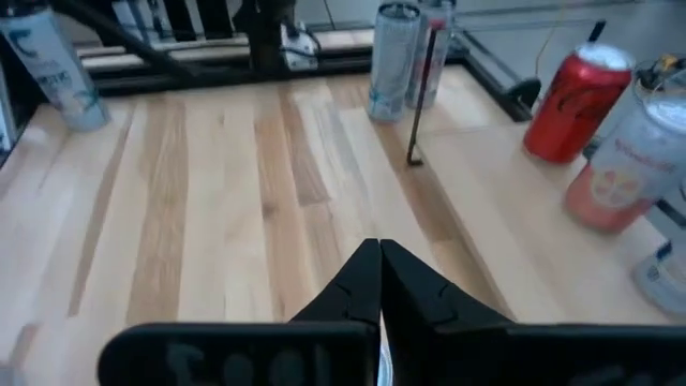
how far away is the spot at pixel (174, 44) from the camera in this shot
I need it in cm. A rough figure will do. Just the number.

66

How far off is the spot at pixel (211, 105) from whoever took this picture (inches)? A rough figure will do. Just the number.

22

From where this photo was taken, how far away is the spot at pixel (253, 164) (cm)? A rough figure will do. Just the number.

46

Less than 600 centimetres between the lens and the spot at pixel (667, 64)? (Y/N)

Y

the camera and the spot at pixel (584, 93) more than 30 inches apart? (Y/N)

N

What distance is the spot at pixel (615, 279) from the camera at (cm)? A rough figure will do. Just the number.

31

